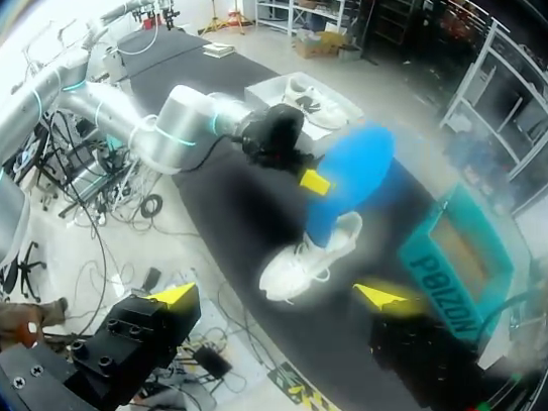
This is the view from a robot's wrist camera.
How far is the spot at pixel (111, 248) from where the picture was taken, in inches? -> 50.0
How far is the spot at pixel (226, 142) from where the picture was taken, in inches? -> 28.2
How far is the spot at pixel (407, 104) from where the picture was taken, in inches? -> 88.2
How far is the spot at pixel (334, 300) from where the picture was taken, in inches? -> 18.9
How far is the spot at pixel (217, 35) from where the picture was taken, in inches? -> 131.6
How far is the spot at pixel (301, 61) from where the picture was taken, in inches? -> 102.7
